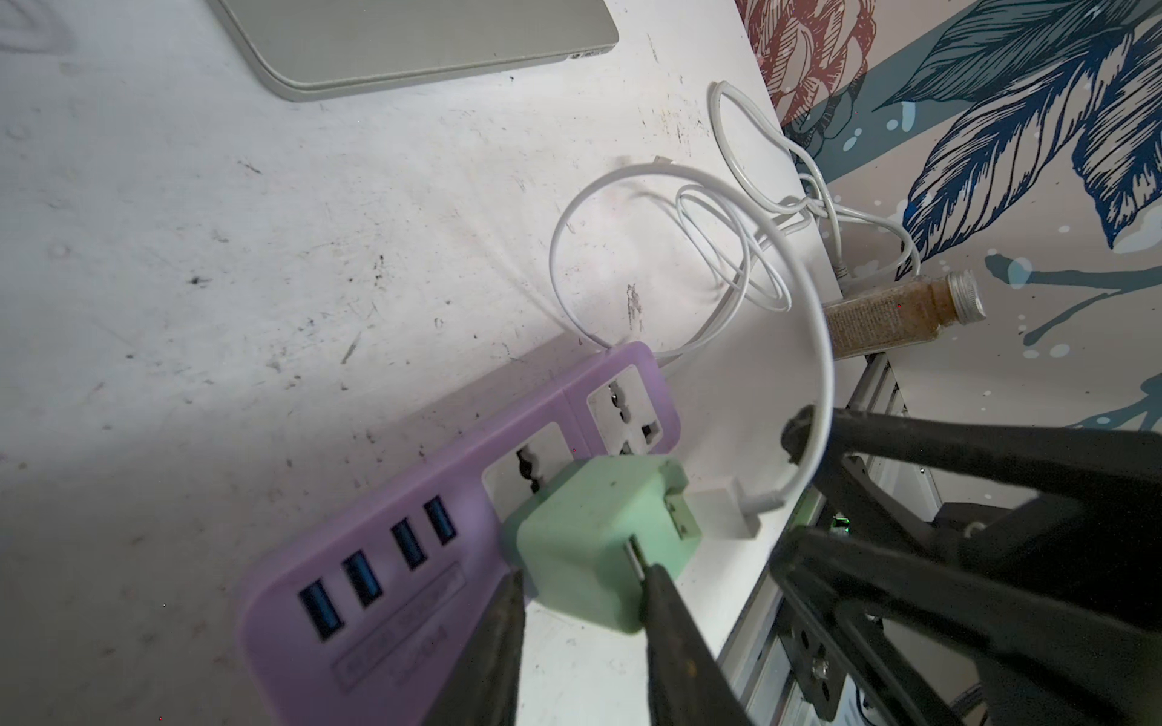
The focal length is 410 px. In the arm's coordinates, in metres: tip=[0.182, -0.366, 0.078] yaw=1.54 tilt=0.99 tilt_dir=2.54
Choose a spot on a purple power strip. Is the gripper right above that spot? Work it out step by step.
Purple power strip: at (345, 661)
Going straight down, the gripper lands at: (578, 586)
Gap right in the image ≈ -0.040 m
Gap up in the image ≈ -0.015 m
Image right, in the arm's axes = (cos(yaw), sin(yaw)) = (cos(1.54), sin(1.54)) = (0.031, 1.000)
Image up, in the arm's axes = (-sin(yaw), cos(yaw)) = (-1.000, 0.031)
Move = gap right * image right + gap up * image up = -0.040 * (0.031, 1.000) + (-0.015) * (-1.000, 0.031) = (0.014, -0.040) m
Target = tip + move = (0.182, -0.366) + (0.014, -0.040) = (0.196, -0.406) m
Distance to move = sqrt(0.014^2 + (-0.040)^2) = 0.042 m
Lined up (within 0.02 m)? 0.042 >= 0.02, so no
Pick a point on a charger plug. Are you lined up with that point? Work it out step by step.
Charger plug: at (610, 500)
Going straight down, the gripper lands at: (578, 586)
Gap right in the image ≈ 0.010 m
Gap up in the image ≈ 0.018 m
Image right, in the arm's axes = (cos(yaw), sin(yaw)) = (cos(1.54), sin(1.54)) = (0.031, 1.000)
Image up, in the arm's axes = (-sin(yaw), cos(yaw)) = (-1.000, 0.031)
Move = gap right * image right + gap up * image up = 0.010 * (0.031, 1.000) + 0.018 * (-1.000, 0.031) = (-0.018, 0.011) m
Target = tip + move = (0.182, -0.366) + (-0.018, 0.011) = (0.164, -0.355) m
Distance to move = sqrt((-0.018)^2 + 0.011^2) = 0.021 m
Lined up (within 0.02 m)? 0.021 >= 0.02, so no
